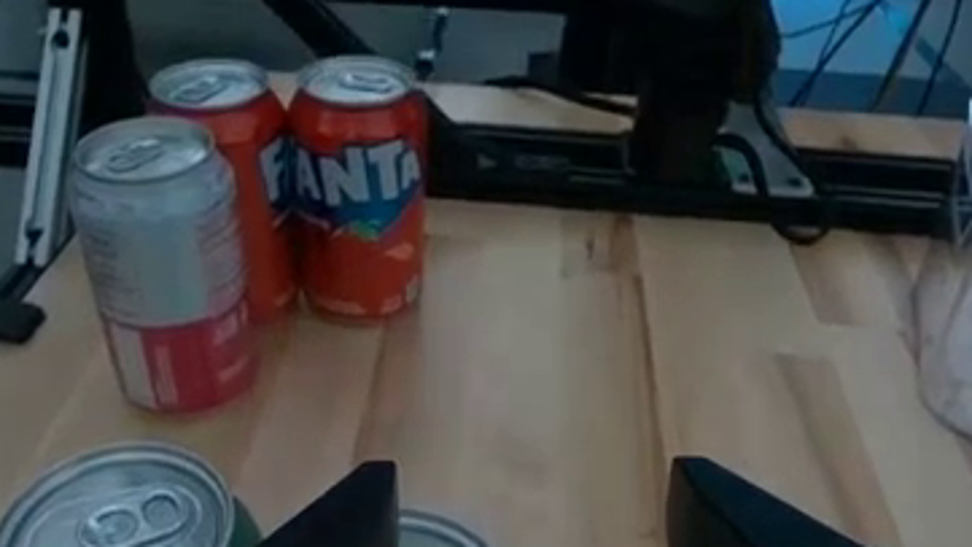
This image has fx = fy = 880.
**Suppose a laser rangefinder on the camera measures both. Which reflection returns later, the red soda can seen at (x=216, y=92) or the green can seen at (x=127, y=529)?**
the red soda can

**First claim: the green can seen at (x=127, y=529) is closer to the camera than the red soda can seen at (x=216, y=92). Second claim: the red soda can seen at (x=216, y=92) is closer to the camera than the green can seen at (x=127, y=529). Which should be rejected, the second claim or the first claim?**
the second claim

